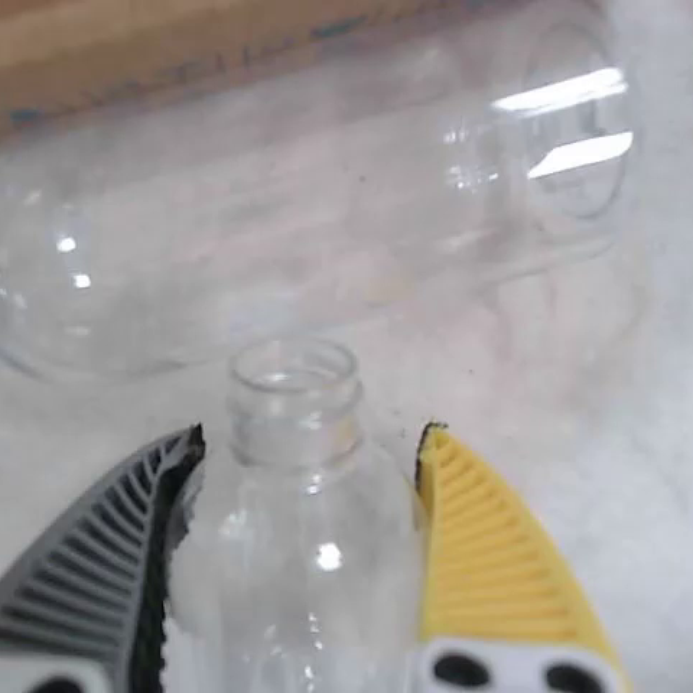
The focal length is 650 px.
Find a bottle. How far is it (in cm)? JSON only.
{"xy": [296, 542], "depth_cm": 12.9}
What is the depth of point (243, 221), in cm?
13.3
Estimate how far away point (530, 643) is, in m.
0.098
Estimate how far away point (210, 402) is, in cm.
14.1
